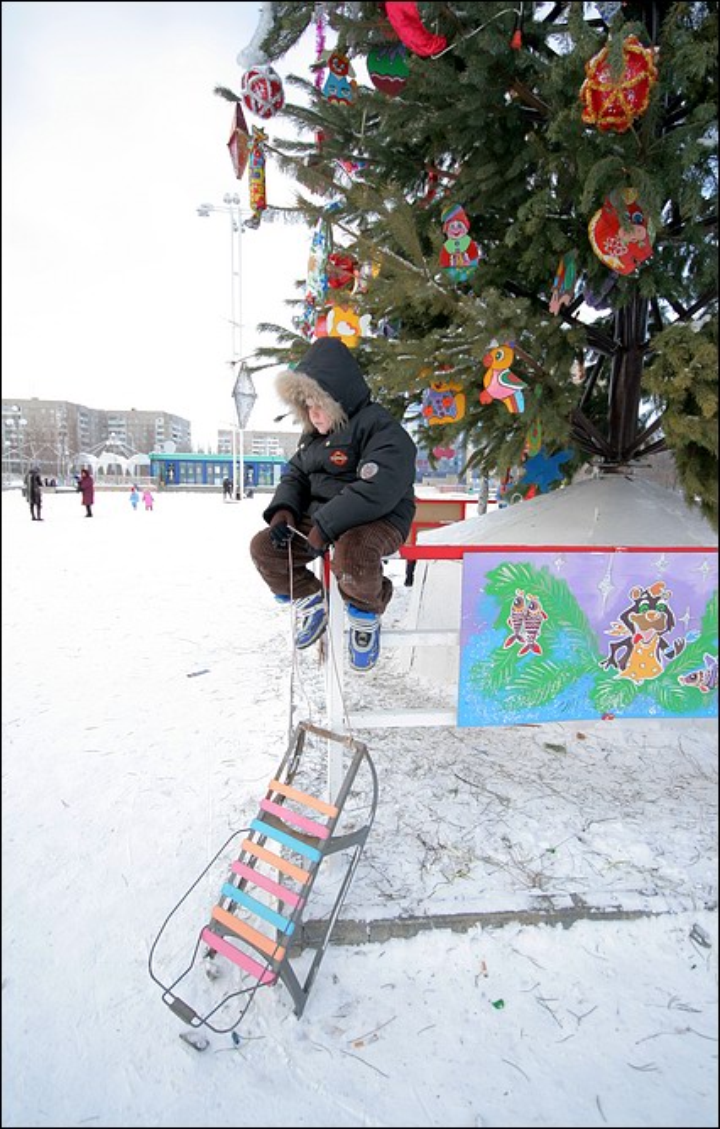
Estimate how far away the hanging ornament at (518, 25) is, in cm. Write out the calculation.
Endpoints: (521, 0), (517, 50)
True size ≈ 18.9 cm
Size in the image = √((521 − 517)² + (50 − 0)²) = 50 px
Focal length ≈ 560 px
Depth = focal length × true size ÷ size in the image = 560 × 18.9 ÷ 50 = 211.7 cm
